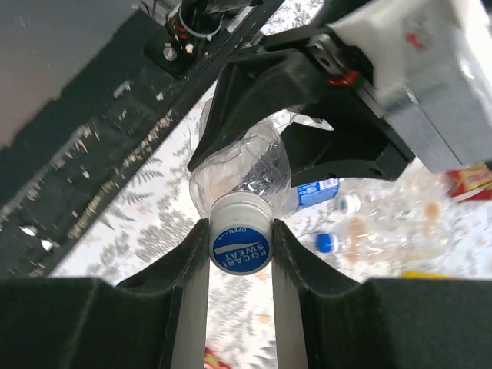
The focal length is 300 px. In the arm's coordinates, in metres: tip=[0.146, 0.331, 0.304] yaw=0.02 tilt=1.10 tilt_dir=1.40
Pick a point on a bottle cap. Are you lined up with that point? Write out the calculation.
Bottle cap: pixel (241, 217)
Going straight down, the gripper lands at: (175, 240)
Gap right in the image ≈ -0.007 m (measured in the arm's xy plane; from this camera angle, the point appears right of the landing spot)
Gap up in the image ≈ 0.002 m
Image right, in the arm's axes = (cos(yaw), sin(yaw)) = (cos(0.02), sin(0.02)) = (1.000, 0.020)
Image up, in the arm's axes = (-sin(yaw), cos(yaw)) = (-0.020, 1.000)
Move = gap right × image right + gap up × image up = -0.007 × (1.000, 0.020) + 0.002 × (-0.020, 1.000) = (-0.007, 0.002) m
New position = tip + move = (0.146, 0.331) + (-0.007, 0.002) = (0.139, 0.333) m
Length of the move = √((-0.007)² + 0.002²) = 0.007 m
Lined up (within 0.02 m)? 0.007 < 0.02, so yes
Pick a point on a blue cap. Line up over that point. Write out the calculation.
Blue cap: pixel (324, 240)
Going straight down, the gripper lands at: (175, 240)
Gap right in the image ≈ 0.219 m
Gap up in the image ≈ 0.001 m
Image right, in the arm's axes = (cos(yaw), sin(yaw)) = (cos(0.02), sin(0.02)) = (1.000, 0.020)
Image up, in the arm's axes = (-sin(yaw), cos(yaw)) = (-0.020, 1.000)
Move = gap right × image right + gap up × image up = 0.219 × (1.000, 0.020) + 0.001 × (-0.020, 1.000) = (0.219, 0.005) m
New position = tip + move = (0.146, 0.331) + (0.219, 0.005) = (0.365, 0.336) m
Length of the move = √(0.219² + 0.005²) = 0.219 m
Lined up already (within 0.02 m)? 0.219 ≥ 0.02, so no
